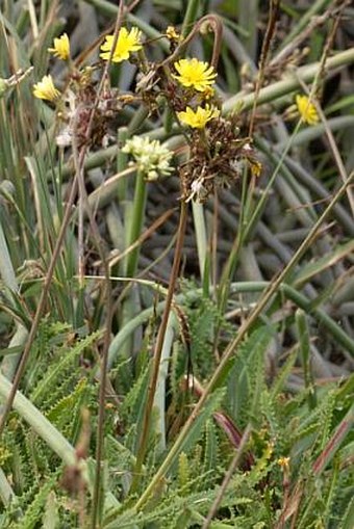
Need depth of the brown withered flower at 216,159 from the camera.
about 0.857 m
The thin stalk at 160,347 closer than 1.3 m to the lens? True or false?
true
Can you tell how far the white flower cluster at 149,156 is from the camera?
about 0.965 m
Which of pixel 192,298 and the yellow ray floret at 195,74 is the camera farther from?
pixel 192,298
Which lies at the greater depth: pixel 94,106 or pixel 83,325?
pixel 83,325
